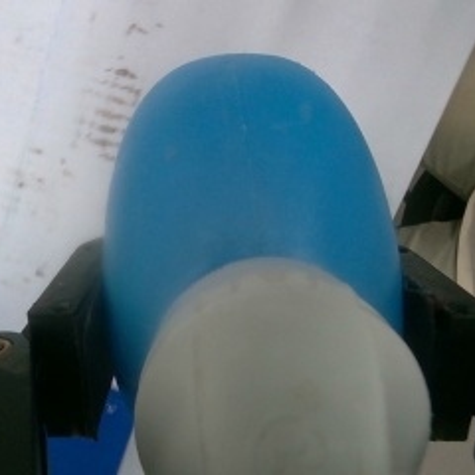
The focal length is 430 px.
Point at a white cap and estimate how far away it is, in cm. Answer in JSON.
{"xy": [284, 390], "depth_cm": 5.4}
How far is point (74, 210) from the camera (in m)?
0.356
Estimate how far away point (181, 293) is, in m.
0.067
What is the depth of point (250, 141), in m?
0.079
